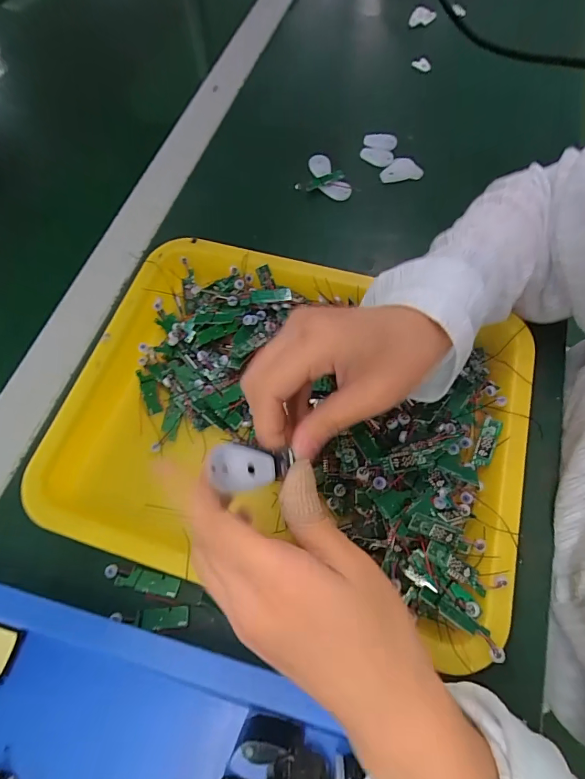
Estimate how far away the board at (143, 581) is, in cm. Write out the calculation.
Opposite edges: (116, 574), (178, 591)
Real span ≈ 4.4 cm
Apparent span = √((178 − 116)² + (591 − 574)²) = 64 px
Focal length ≈ 410 px
Depth = focal length × real span / apparent span = 410 × 4.4 / 64 = 28.2 cm
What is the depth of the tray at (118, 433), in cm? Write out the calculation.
Opposite edges: (37, 446), (512, 616)
Real span ≈ 38.3 cm
Apparent span = √((512 − 37)² + (616 − 446)²) = 505 px
Depth = focal length × real span / apparent span = 410 × 38.3 / 505 = 31.1 cm
